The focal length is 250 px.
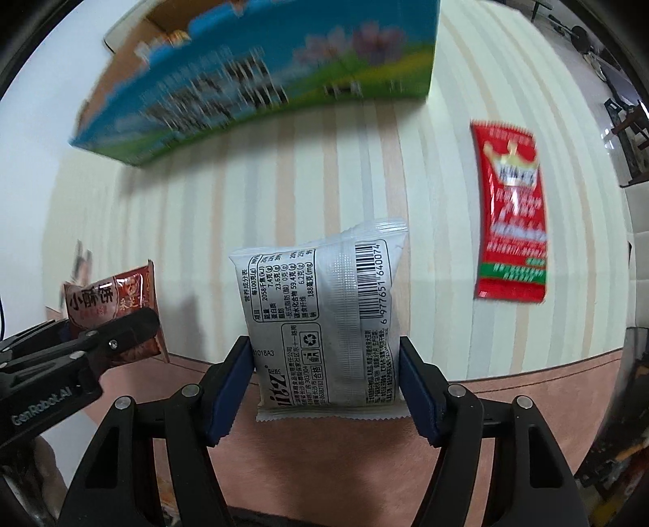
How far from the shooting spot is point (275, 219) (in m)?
0.199

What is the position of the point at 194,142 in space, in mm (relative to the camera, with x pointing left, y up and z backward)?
(141, 145, -219)

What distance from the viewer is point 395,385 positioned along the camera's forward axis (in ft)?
0.348

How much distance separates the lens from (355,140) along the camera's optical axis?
0.183m

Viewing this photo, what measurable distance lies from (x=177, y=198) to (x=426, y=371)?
0.265 meters

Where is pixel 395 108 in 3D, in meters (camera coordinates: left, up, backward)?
(-0.061, 0.142, -0.173)

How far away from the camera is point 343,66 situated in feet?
0.426

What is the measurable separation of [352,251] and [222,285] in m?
0.152

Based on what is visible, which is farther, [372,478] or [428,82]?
[372,478]

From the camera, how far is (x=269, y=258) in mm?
109

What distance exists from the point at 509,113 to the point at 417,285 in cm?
19.1

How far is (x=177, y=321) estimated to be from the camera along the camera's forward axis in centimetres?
22.7

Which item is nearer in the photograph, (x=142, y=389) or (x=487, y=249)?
(x=487, y=249)

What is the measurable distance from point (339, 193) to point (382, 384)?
0.461 ft

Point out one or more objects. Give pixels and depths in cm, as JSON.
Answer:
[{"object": "silver packet", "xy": [325, 316], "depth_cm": 10.5}, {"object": "red sachet", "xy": [511, 215], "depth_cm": 15.0}]

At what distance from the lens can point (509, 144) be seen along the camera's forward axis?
14.6 cm

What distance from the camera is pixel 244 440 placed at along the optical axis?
0.229 m
